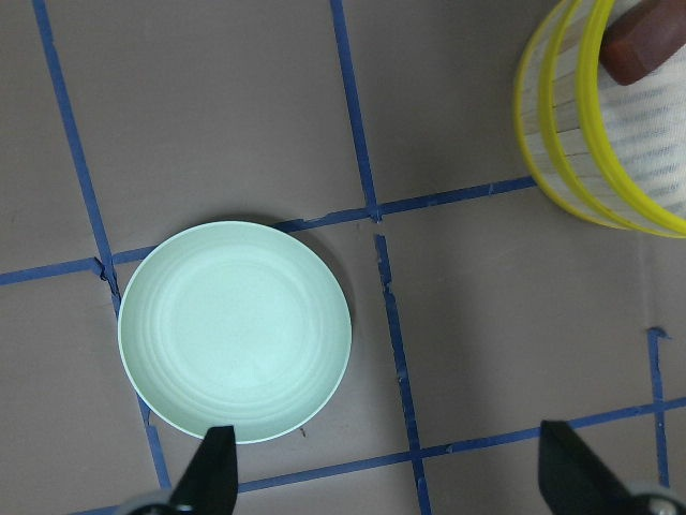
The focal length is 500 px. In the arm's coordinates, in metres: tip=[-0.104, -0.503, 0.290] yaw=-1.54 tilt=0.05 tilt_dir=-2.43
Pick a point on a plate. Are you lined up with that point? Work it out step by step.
Plate: at (234, 315)
Spot straight below the gripper: (349, 275)
Error right in the picture ≈ -0.105 m
Error up in the picture ≈ -0.036 m
Picture right, in the arm's axes = (cos(yaw), sin(yaw)) = (cos(-1.54), sin(-1.54)) = (0.031, -1.000)
Picture up, in the arm's axes = (-sin(yaw), cos(yaw)) = (1.000, 0.031)
Move = error right · picture right + error up · picture up = -0.105 · (0.031, -1.000) + (-0.036) · (1.000, 0.031) = (-0.039, 0.104) m
New position = tip + move = (-0.104, -0.503) + (-0.039, 0.104) = (-0.143, -0.399) m
Length of the move = √((-0.039)² + 0.104²) = 0.111 m
Lined up (within 0.02 m)? 0.111 ≥ 0.02, so no
